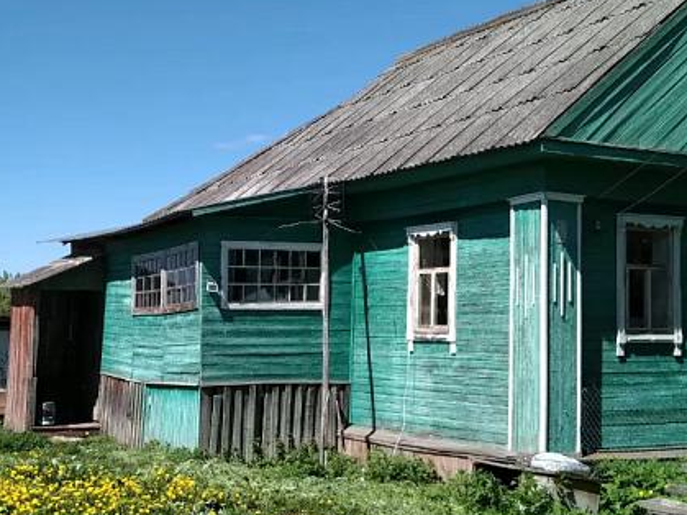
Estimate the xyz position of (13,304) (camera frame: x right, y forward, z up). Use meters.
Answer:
(-7.37, 18.86, -1.04)

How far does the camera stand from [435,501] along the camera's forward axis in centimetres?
1085

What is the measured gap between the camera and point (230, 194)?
17.0 m

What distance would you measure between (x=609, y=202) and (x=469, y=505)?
4.69m

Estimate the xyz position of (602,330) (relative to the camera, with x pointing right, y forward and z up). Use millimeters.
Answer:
(3453, 12200, -995)

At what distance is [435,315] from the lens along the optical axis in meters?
13.5

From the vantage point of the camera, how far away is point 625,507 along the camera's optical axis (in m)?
9.96

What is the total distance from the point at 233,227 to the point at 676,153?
21.3ft

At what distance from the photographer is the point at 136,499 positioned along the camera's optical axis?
8963 millimetres

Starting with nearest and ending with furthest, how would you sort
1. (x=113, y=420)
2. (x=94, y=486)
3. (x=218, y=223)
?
1. (x=94, y=486)
2. (x=218, y=223)
3. (x=113, y=420)

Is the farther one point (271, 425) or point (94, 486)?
point (271, 425)

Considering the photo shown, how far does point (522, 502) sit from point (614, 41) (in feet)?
22.2

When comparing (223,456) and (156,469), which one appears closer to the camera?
(156,469)

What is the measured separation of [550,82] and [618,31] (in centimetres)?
131

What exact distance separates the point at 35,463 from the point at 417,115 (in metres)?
8.71

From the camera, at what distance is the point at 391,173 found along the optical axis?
1333cm

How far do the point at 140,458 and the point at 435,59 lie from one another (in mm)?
10923

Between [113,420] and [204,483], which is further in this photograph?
[113,420]

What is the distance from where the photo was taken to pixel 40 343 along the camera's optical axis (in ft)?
62.6

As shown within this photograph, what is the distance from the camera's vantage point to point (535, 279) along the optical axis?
11.7 meters

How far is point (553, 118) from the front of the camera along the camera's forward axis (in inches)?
448

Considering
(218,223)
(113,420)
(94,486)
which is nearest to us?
(94,486)

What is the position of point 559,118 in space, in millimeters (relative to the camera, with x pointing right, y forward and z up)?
(2688, 11441, 1730)
